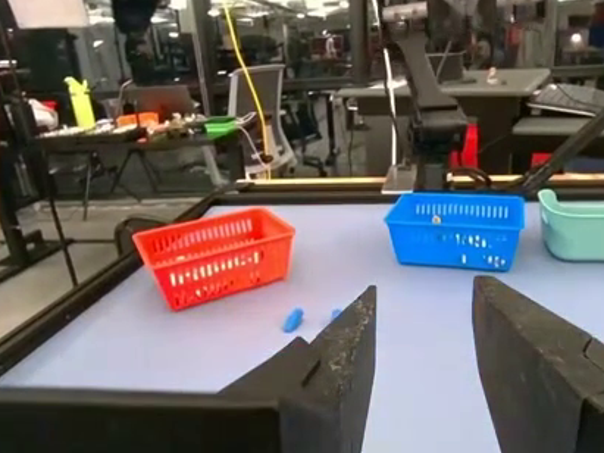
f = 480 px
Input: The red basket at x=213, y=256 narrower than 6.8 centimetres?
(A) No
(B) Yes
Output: A
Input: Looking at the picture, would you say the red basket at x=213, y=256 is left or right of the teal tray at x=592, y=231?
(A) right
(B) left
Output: B
